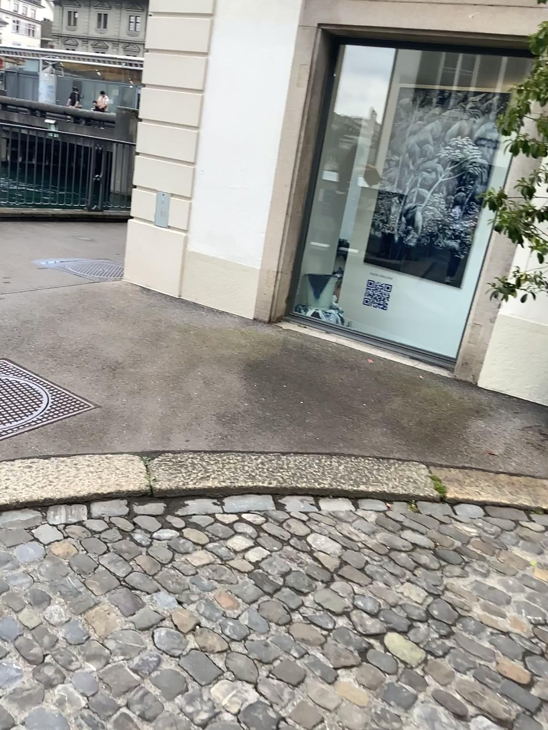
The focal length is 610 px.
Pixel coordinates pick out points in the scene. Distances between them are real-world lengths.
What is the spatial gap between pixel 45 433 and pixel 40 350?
3.39ft

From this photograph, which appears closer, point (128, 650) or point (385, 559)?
point (128, 650)

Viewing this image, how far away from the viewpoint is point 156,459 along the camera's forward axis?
277cm

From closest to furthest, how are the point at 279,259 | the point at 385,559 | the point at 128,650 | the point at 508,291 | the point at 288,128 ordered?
the point at 128,650
the point at 385,559
the point at 508,291
the point at 288,128
the point at 279,259

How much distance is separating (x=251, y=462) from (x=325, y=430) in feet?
1.80

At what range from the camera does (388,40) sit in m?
4.18

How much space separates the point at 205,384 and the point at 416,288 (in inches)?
76.3

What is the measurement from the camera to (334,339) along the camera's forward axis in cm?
471

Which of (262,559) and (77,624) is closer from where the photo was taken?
(77,624)

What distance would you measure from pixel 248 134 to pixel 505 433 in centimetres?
292

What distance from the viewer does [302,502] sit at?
266cm

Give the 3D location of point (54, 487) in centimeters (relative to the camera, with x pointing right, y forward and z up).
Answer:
(-88, 245, -53)

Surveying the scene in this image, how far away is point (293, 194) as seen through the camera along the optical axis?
471 cm

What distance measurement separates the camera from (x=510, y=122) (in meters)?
3.62

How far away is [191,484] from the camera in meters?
2.67

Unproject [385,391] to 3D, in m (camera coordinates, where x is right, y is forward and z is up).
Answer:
(0.72, 3.88, -0.22)

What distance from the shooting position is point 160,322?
15.1 feet

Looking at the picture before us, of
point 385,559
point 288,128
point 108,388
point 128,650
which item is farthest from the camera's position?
point 288,128

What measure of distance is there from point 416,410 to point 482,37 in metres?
2.39

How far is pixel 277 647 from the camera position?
1.82 m

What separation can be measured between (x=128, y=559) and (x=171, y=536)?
8.1 inches

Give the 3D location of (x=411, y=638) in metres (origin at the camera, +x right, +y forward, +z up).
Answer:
(0.44, 1.94, -0.90)

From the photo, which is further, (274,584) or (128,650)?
(274,584)
